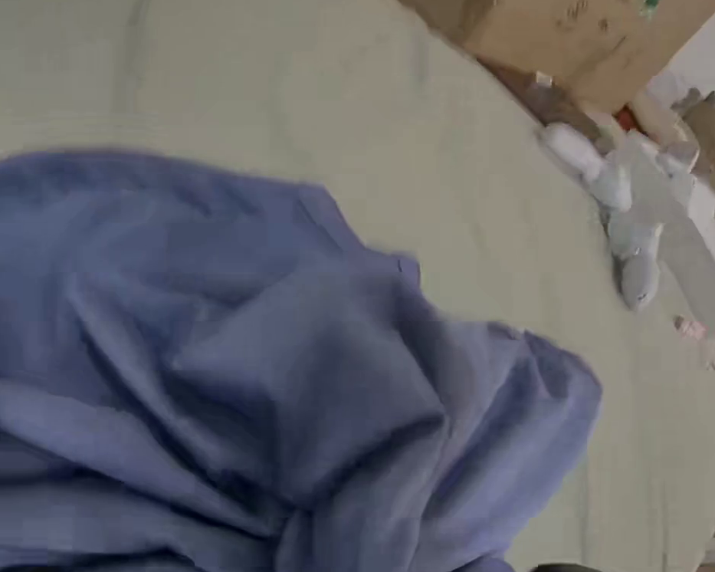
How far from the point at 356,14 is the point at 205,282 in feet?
1.369

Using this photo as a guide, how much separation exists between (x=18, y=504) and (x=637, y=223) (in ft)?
1.693

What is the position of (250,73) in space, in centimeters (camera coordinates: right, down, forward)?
(-7.0, -15.5, 28.7)

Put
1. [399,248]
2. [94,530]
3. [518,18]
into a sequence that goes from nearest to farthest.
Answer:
1. [94,530]
2. [399,248]
3. [518,18]

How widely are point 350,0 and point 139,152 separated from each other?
15.62 inches

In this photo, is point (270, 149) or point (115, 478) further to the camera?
point (270, 149)

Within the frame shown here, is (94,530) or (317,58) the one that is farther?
(317,58)

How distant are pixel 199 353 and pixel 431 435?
3.03 inches

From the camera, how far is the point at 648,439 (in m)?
0.273

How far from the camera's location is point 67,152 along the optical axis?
7.15 inches

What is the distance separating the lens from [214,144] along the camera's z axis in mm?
232

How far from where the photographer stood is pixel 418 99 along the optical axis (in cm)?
36.5

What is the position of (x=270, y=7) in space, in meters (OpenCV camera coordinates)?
(-0.072, -0.275, 0.369)

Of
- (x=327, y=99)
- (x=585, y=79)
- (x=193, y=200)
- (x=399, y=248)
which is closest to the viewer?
(x=193, y=200)

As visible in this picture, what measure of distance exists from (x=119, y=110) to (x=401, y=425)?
0.229 meters

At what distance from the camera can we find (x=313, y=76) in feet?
1.035

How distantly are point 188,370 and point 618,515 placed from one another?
26.6 cm

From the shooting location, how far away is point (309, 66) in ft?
1.061

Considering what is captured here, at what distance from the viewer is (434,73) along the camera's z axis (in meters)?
0.419

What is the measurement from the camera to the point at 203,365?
0.130 meters

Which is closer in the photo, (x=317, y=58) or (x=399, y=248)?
(x=399, y=248)

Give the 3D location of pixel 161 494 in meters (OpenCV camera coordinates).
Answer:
(-0.058, 0.061, 0.109)

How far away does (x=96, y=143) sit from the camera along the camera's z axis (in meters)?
0.199
